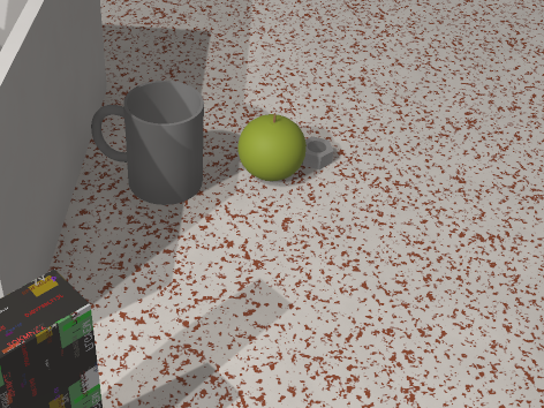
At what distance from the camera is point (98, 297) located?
27.17 inches

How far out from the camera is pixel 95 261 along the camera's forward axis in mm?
723

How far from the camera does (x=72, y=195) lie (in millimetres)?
785

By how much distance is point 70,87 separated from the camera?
0.75 metres

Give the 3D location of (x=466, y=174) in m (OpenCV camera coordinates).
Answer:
(0.206, -0.031, 0.856)

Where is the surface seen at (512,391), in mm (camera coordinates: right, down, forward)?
(192, 150, 650)

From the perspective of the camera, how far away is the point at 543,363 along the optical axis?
0.67 meters

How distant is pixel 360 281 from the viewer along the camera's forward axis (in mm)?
728

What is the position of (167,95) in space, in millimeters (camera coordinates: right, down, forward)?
(-104, -108, 787)

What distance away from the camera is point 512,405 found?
640 mm

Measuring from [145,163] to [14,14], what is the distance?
0.25 metres

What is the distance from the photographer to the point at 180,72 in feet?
3.18

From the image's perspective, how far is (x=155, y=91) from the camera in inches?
30.76
